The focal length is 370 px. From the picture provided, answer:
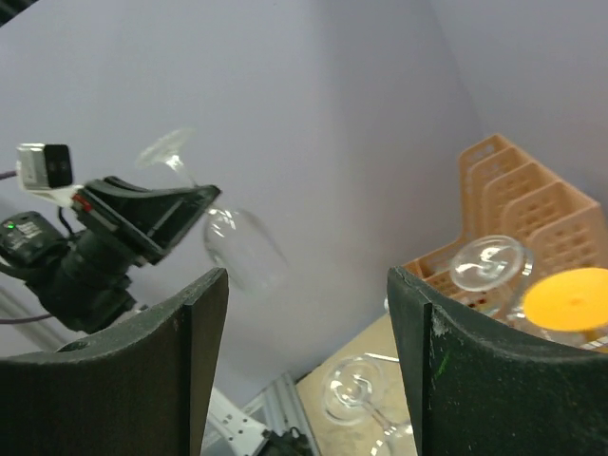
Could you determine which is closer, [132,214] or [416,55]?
[132,214]

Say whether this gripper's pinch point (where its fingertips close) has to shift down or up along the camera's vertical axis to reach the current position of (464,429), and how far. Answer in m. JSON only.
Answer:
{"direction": "down", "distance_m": 0.025}

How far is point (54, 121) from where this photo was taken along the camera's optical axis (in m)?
0.704

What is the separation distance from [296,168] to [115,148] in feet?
1.215

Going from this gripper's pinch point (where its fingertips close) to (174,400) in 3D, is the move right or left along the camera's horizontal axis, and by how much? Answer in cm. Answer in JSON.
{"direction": "left", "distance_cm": 3.2}

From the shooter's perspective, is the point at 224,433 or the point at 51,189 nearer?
the point at 51,189

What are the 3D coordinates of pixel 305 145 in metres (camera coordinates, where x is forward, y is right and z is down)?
(0.812, -0.011, -0.189)

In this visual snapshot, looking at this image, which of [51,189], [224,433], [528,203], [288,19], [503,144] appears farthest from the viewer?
[288,19]

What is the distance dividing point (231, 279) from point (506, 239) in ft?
0.903

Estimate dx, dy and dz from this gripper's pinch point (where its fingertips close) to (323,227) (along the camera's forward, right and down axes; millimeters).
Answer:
(725, 32, -29)

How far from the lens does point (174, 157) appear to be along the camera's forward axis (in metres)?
0.365

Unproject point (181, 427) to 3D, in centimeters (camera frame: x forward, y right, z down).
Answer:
(9.5, -3.3, 5.0)

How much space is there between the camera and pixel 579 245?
0.461 metres

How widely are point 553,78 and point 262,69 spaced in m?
0.536

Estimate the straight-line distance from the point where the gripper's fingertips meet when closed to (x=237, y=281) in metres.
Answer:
0.235

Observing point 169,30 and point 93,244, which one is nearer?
point 93,244

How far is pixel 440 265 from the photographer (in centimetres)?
84.9

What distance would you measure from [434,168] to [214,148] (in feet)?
1.679

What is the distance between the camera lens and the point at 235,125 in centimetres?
77.1

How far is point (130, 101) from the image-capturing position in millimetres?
719

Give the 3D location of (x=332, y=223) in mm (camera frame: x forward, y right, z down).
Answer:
(876, 51, -22)

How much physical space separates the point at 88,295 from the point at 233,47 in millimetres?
552

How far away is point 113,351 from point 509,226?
57.8 cm

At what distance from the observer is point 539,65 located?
0.654 meters

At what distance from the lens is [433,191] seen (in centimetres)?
90.9

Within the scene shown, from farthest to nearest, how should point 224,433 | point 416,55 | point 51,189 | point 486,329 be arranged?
point 416,55, point 224,433, point 51,189, point 486,329

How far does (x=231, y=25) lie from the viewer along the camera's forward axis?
714 millimetres
